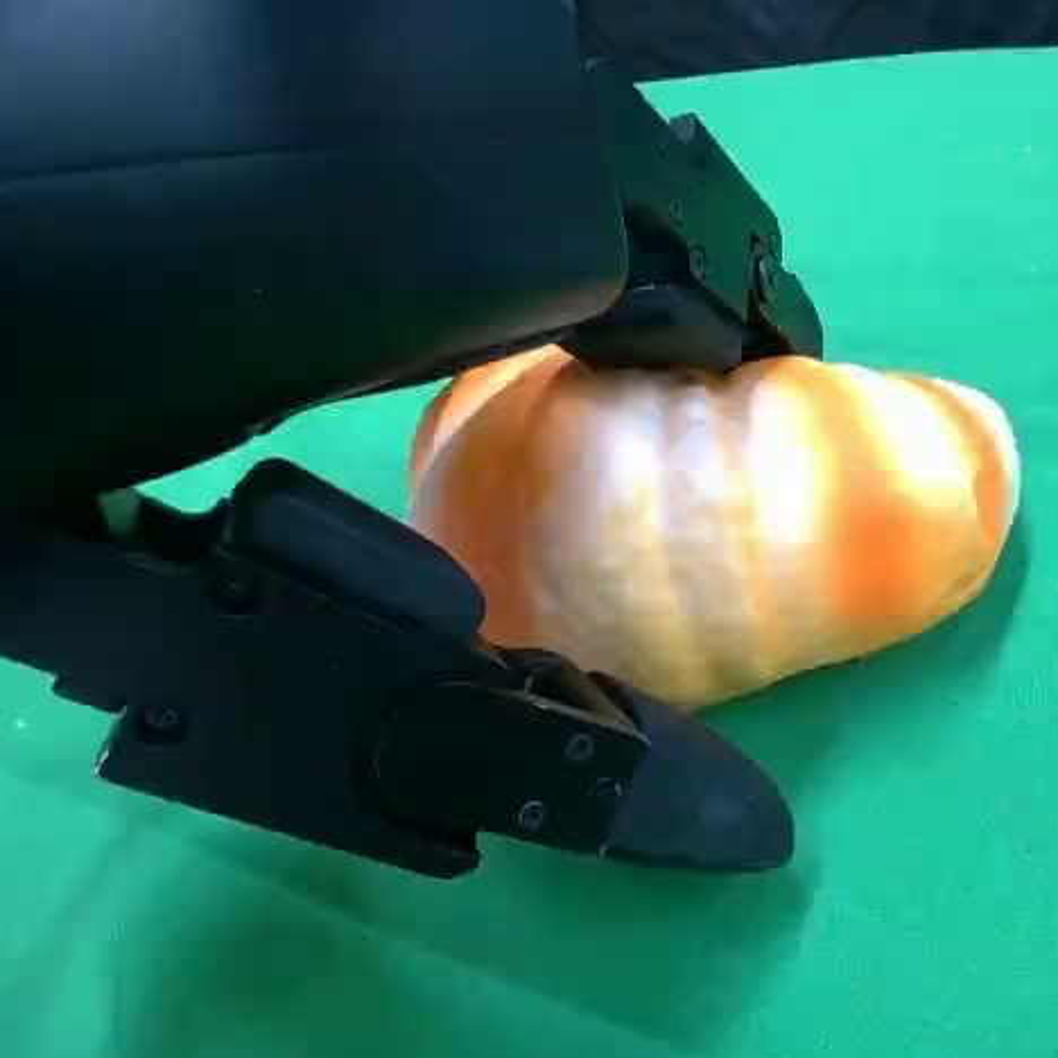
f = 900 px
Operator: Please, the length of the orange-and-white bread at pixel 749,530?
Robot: 9.0 cm
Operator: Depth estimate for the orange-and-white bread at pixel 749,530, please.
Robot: 12.1 cm
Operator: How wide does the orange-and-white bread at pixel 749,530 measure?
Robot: 4.8 cm
